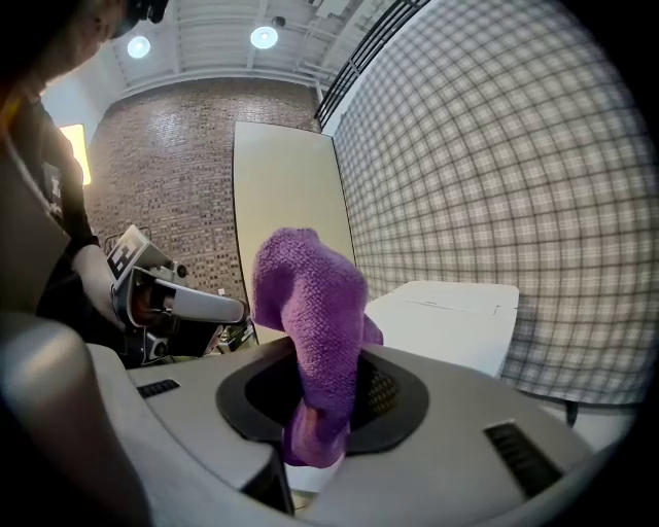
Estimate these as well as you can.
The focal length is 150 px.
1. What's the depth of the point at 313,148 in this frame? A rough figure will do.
1186 mm
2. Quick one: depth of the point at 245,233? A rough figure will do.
940 mm
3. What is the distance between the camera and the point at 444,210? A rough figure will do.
528 mm
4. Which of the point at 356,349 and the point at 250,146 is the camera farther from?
The point at 250,146
